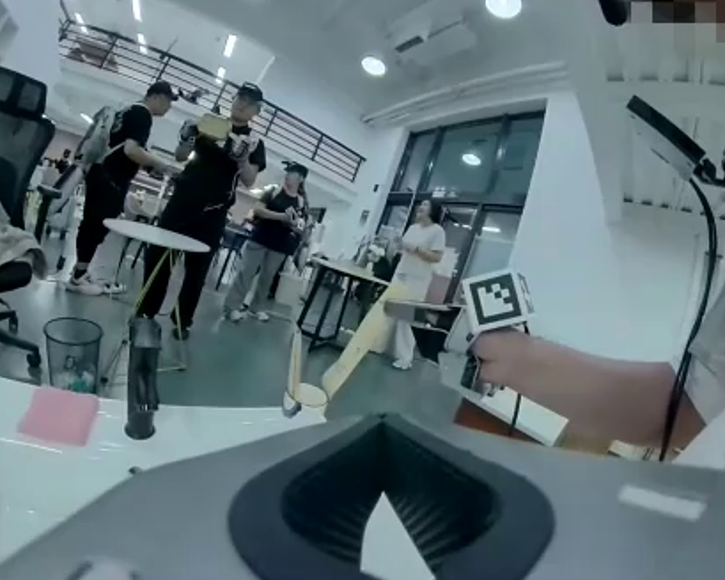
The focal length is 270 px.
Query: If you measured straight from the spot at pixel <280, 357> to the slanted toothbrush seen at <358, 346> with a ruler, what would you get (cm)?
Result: Roughly 169.7 cm.
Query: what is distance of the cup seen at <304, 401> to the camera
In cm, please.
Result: It's roughly 43.2 cm from the lens.
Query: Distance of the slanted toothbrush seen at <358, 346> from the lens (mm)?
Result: About 421 mm.
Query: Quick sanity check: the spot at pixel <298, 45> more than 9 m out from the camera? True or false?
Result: False.
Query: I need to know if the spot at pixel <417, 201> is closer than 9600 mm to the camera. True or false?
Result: True.
